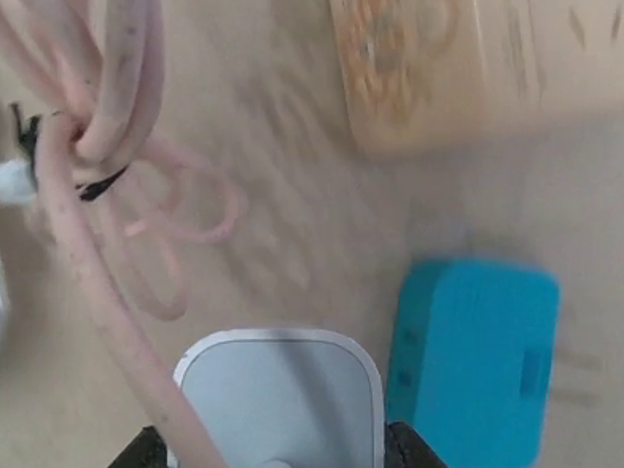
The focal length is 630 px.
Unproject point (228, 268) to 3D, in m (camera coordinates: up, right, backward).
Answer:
(-0.009, -0.023, -0.167)

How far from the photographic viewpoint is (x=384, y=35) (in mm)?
159

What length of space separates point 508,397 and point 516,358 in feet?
0.039

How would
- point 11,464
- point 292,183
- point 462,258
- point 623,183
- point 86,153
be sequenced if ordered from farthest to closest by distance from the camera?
point 623,183
point 462,258
point 292,183
point 11,464
point 86,153

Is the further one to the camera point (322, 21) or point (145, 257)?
point (322, 21)

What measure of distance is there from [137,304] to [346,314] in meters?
0.063

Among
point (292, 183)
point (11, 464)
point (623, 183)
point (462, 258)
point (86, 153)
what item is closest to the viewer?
point (86, 153)

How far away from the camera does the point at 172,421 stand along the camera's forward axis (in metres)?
0.069

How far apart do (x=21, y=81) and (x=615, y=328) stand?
0.731 ft

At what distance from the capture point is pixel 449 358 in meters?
0.184

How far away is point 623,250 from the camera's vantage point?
24.6 cm

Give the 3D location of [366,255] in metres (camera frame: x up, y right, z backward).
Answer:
(-0.007, 0.016, -0.189)

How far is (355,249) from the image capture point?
0.613 feet

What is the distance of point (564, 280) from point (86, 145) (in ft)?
0.642

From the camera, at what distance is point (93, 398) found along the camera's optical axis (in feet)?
0.492

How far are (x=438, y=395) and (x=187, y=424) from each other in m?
0.126

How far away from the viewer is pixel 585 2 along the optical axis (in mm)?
147

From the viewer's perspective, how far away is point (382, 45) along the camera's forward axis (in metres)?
0.160

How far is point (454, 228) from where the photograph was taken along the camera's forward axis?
20.5cm

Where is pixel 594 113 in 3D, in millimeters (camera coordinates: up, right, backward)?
(29, 67, -152)

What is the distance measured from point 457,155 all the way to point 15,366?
144 millimetres

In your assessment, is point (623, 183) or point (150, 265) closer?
point (150, 265)
